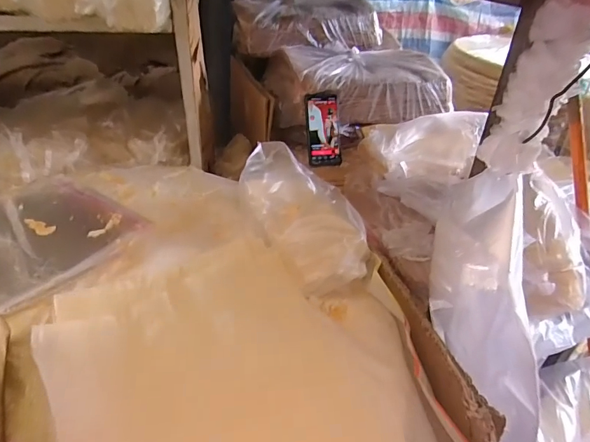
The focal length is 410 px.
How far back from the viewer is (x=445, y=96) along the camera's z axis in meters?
1.051

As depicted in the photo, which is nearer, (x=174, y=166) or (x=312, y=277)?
(x=312, y=277)

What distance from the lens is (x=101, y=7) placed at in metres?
0.682

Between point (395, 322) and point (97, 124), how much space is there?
84.4cm

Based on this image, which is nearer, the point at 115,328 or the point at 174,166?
the point at 115,328

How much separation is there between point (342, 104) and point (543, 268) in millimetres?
570

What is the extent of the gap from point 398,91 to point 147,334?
787mm

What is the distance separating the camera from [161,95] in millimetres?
1301

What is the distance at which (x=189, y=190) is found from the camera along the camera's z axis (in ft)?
2.889

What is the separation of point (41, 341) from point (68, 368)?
0.073 m

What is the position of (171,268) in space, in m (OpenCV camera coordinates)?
(-0.203, 0.079, 0.679)

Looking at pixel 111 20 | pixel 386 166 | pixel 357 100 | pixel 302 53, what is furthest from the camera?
pixel 302 53

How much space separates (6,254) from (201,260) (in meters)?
0.315

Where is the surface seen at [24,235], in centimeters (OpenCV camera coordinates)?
(-47.5, 2.5, 73.3)

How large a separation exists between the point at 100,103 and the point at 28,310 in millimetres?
728

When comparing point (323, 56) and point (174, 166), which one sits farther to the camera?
point (323, 56)

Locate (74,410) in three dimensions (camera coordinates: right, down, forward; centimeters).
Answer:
(-22.8, 19.7, 43.0)

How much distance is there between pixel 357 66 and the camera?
3.386ft

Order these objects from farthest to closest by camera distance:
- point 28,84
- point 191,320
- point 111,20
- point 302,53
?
point 28,84, point 302,53, point 111,20, point 191,320

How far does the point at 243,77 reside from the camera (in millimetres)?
1129

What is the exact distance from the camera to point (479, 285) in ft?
1.370

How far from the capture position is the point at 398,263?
65.3 cm

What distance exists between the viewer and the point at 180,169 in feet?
3.083
